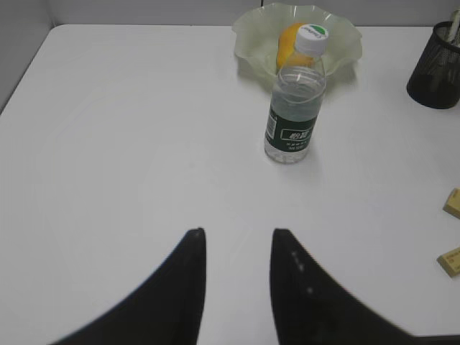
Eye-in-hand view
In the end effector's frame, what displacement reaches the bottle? The end effector reaches the bottle with its fingertips after moving 68 millimetres right, 12 millimetres up and 276 millimetres forward.
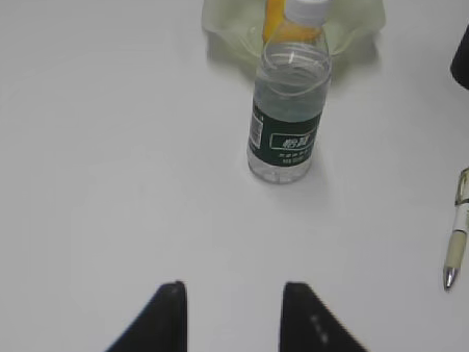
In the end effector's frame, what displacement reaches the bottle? The end effector reaches the bottle with its fingertips after moving 48 millimetres right, 19 millimetres up and 272 millimetres forward.
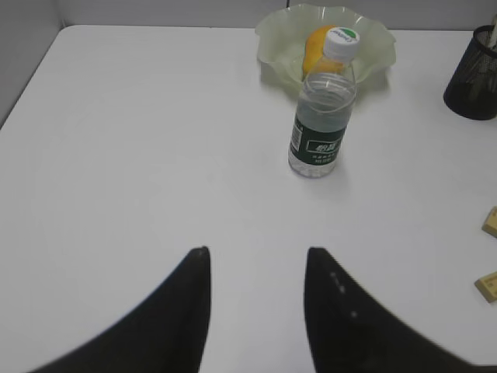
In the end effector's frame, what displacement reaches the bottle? The end effector reaches the bottle with its fingertips after moving 72 millimetres right, 10 millimetres up and 275 millimetres forward.
